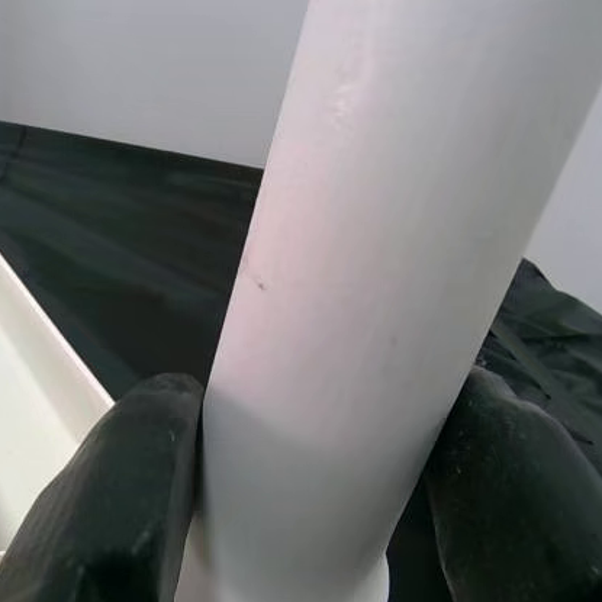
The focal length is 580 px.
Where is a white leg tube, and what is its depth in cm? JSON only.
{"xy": [433, 115], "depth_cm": 6.0}
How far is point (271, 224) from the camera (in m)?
0.071
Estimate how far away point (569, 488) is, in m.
0.061
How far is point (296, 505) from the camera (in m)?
0.076
